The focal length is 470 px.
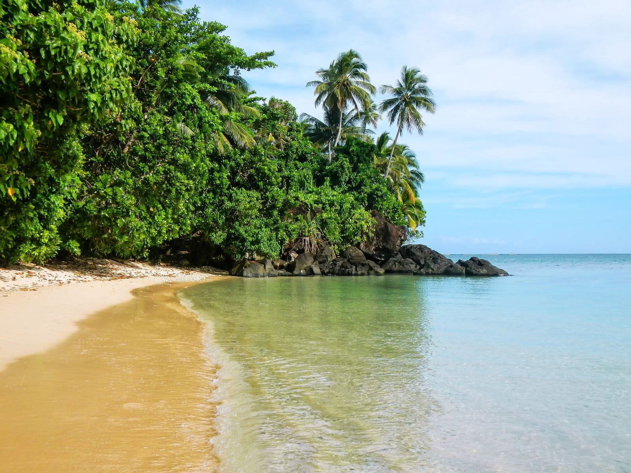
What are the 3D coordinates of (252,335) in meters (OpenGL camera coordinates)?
(-1.08, -1.72, -8.09)

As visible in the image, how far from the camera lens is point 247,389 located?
4.99 m

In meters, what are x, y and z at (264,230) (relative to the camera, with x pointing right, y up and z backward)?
(-2.70, 0.33, -24.89)

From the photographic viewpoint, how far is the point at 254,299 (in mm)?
13836

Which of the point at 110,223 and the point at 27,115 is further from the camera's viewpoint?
the point at 110,223

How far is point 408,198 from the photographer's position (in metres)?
42.2

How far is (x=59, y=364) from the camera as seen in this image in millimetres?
5234

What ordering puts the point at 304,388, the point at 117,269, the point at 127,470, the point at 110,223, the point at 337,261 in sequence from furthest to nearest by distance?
1. the point at 337,261
2. the point at 117,269
3. the point at 110,223
4. the point at 304,388
5. the point at 127,470

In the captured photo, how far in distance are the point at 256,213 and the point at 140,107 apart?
974 cm

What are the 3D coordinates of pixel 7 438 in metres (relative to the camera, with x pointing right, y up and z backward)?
(-2.15, -1.41, -3.26)

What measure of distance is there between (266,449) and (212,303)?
9534mm

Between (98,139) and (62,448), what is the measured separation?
15102mm

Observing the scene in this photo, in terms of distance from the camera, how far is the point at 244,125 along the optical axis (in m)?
25.2

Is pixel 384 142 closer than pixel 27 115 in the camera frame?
No

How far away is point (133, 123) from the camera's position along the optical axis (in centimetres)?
1538

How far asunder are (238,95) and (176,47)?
7938 mm

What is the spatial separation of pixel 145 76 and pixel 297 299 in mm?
9705

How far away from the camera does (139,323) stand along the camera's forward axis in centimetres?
840

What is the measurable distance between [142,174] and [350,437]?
15164 millimetres

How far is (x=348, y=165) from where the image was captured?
3170 centimetres

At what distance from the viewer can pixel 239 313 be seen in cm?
1076

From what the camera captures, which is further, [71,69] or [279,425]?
[71,69]

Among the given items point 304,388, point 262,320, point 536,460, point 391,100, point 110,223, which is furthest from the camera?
point 391,100
